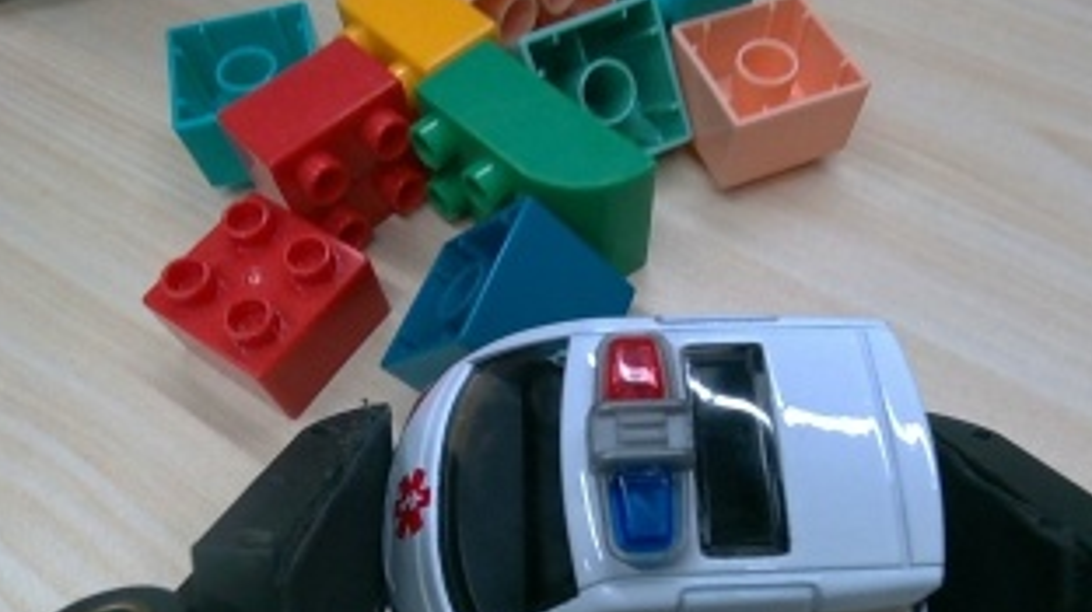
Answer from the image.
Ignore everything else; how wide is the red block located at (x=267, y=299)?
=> About 1.4 inches.
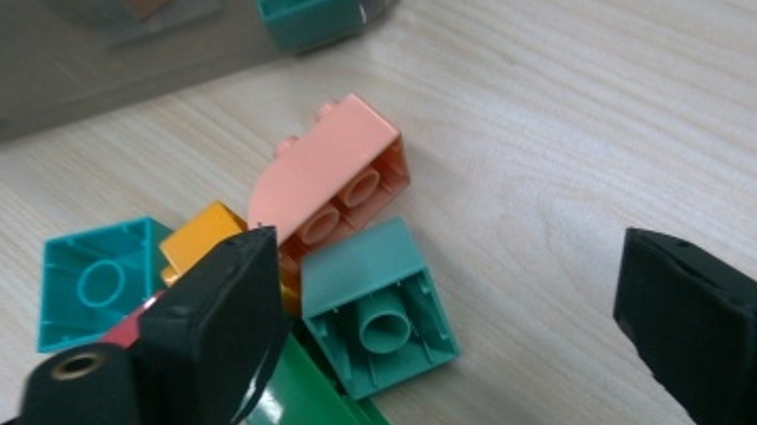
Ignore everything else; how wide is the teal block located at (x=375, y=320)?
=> About 1.2 inches.
